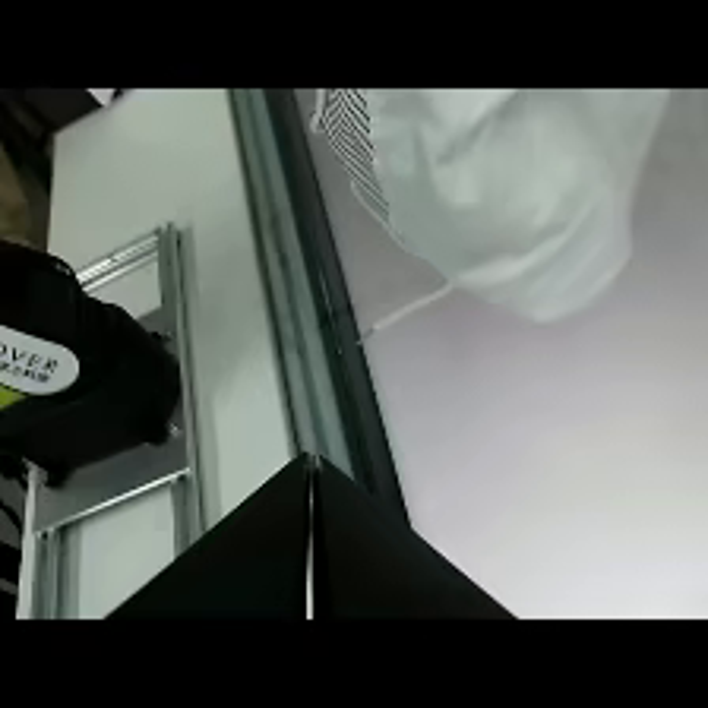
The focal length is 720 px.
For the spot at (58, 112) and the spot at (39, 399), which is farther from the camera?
the spot at (58, 112)
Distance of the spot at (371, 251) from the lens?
64.6 centimeters
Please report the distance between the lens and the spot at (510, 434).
49.2 centimeters
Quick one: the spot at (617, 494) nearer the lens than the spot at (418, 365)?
yep
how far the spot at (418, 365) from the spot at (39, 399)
30.0 centimeters
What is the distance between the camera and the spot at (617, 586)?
41.2 centimeters
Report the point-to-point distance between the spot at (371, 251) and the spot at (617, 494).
30.8 centimeters
